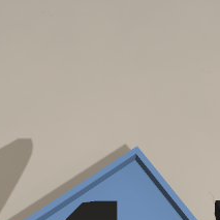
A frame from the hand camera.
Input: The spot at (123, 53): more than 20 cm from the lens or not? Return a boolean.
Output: True
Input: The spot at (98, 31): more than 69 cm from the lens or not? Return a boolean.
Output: False
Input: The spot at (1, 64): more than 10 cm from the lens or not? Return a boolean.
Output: True
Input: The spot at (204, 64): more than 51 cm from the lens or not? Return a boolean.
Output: False
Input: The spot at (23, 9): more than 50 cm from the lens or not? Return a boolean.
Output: False
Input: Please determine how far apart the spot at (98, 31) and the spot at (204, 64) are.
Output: Best guess: 3.4 in.
